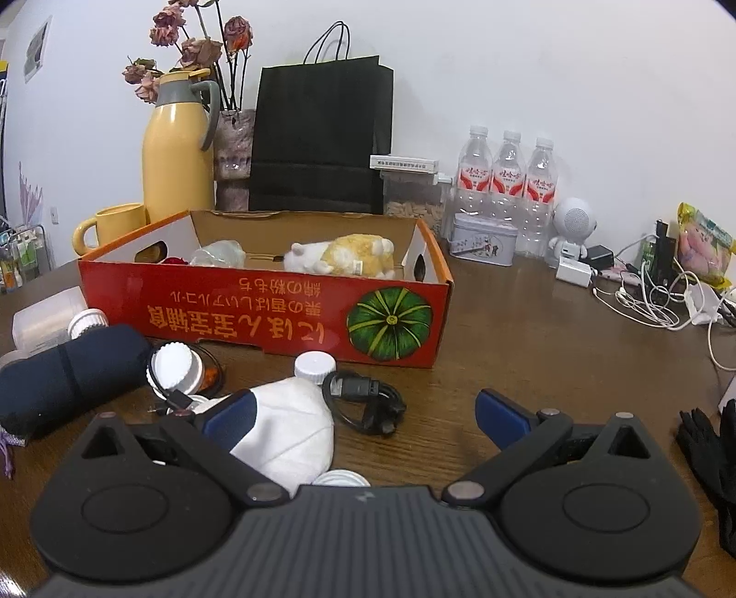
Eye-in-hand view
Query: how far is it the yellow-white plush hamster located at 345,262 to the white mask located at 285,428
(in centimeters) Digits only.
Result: 15.5
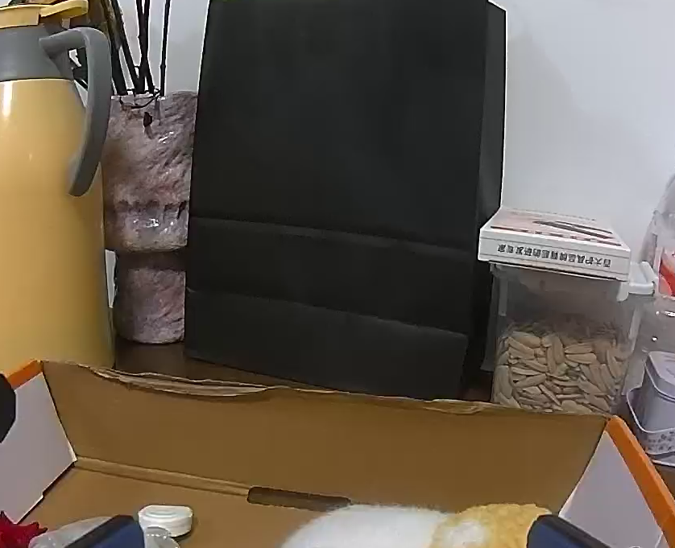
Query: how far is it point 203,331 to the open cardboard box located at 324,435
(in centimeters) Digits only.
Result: 24.9
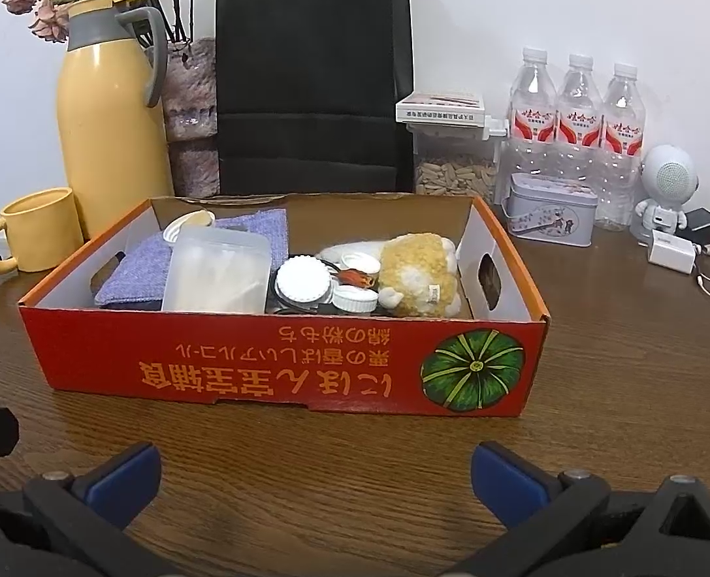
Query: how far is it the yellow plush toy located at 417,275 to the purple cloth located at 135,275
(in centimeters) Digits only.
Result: 19.8
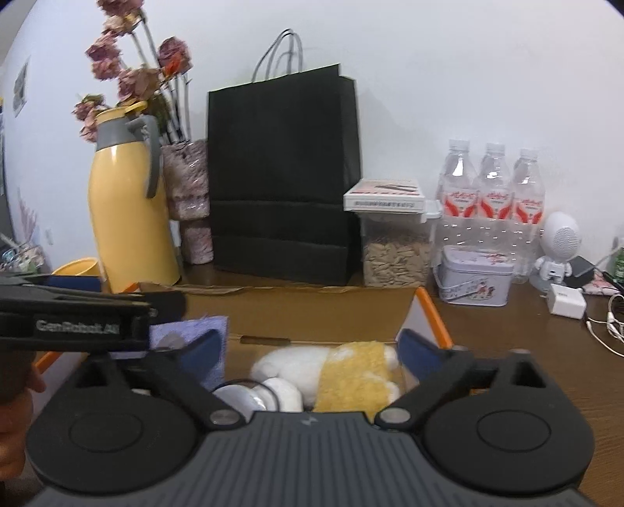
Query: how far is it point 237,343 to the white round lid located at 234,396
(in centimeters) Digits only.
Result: 14.6
